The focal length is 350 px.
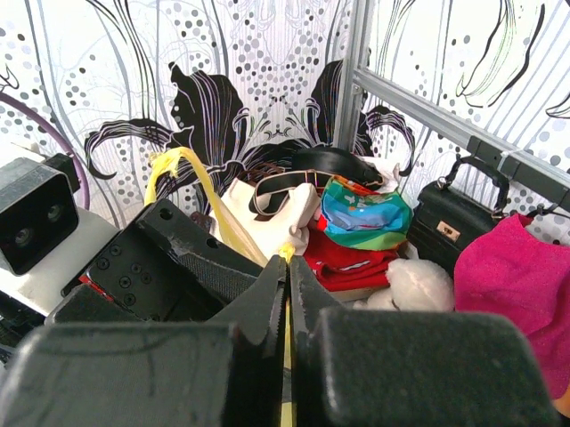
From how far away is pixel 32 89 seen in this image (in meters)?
0.60

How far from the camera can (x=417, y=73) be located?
65.6cm

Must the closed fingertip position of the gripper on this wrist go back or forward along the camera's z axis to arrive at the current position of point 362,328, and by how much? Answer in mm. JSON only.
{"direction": "back", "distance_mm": 116}

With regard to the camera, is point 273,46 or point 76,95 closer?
point 76,95

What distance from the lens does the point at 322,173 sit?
770 millimetres

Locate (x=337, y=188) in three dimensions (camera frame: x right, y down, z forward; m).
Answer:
(0.111, -0.065, 0.750)

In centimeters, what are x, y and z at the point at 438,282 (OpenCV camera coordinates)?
(26.1, 11.0, 59.0)

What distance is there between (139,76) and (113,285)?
1.971 ft

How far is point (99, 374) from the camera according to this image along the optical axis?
0.03m

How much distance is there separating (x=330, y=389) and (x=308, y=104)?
87.1 cm

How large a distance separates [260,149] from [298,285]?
0.80 metres

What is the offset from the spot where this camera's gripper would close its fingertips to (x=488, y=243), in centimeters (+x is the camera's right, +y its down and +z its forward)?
(26.0, 1.4, 29.3)

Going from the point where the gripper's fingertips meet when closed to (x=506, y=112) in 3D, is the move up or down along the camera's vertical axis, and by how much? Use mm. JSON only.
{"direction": "up", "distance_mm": 178}

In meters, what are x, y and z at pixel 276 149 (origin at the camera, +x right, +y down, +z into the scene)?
(-0.026, -0.177, 0.895)

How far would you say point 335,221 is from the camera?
722 mm

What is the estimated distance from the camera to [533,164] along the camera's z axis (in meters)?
0.47

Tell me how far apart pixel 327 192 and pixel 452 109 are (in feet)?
0.91

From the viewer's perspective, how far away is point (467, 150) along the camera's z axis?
59.7 cm

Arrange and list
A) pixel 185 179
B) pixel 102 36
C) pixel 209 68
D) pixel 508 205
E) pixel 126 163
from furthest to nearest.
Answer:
pixel 185 179
pixel 126 163
pixel 209 68
pixel 102 36
pixel 508 205

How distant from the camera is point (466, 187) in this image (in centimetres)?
59.5

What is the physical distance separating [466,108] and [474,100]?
0.062 feet

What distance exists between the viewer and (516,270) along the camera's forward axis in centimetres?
40.3

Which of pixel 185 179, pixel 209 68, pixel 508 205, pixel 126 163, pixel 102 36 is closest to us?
pixel 508 205

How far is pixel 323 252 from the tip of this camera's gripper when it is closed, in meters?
0.59

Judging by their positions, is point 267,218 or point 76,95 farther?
point 267,218

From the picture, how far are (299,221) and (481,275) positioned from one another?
36.1 cm
